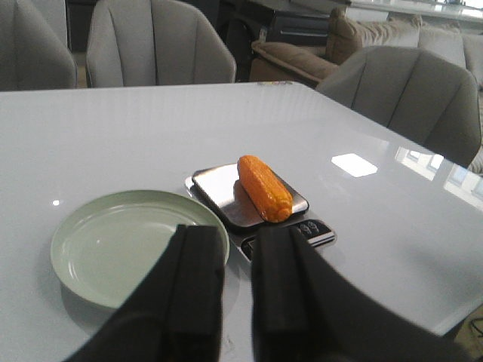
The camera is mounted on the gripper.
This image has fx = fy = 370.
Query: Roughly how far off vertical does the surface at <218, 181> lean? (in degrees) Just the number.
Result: 89
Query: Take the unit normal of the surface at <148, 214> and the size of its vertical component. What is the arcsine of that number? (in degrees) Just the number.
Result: 84
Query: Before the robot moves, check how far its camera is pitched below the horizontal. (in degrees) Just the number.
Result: 32
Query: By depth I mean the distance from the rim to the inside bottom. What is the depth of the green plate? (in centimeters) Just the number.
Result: 2.1
